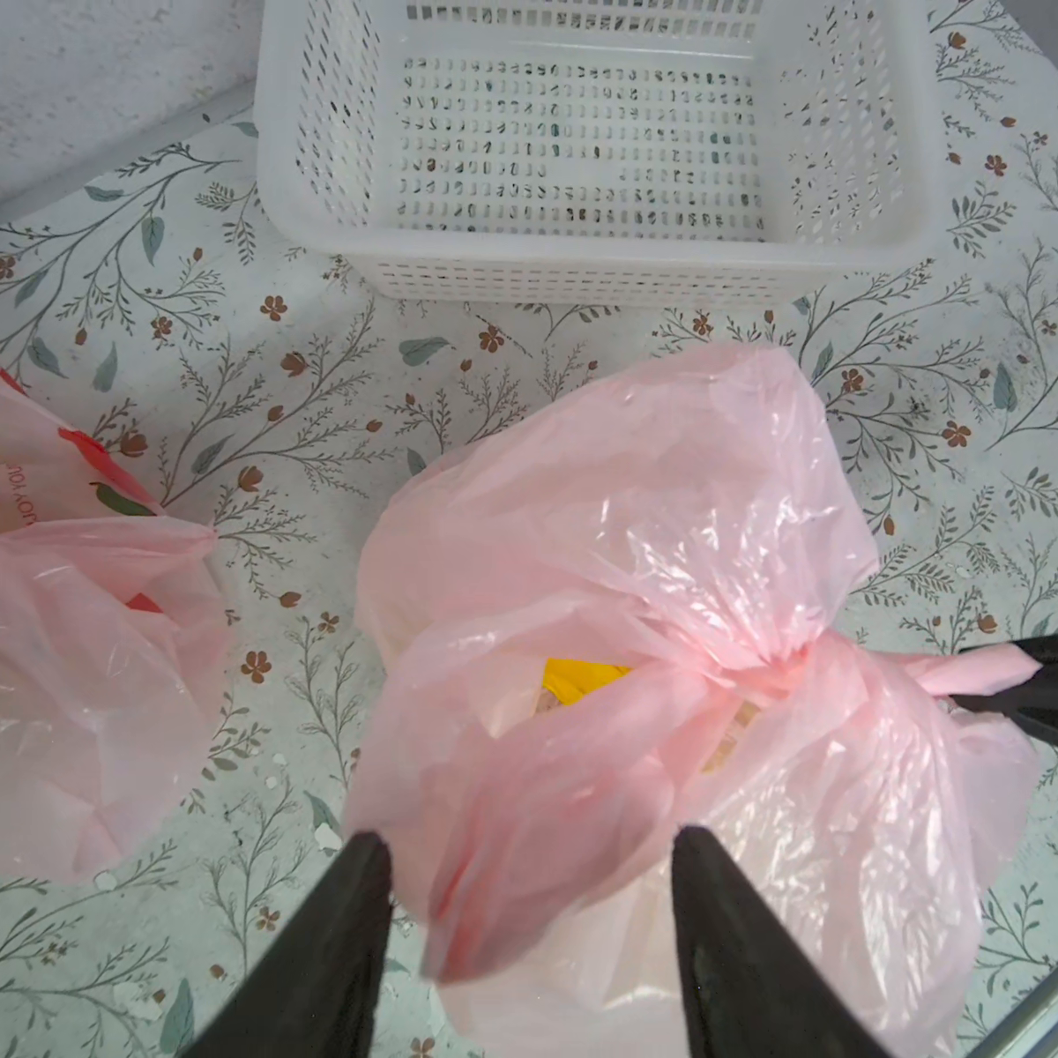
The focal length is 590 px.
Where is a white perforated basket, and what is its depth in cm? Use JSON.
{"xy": [614, 152], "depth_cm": 41.0}
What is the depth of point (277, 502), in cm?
35.8
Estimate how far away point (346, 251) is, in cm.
28.0
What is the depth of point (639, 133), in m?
0.414
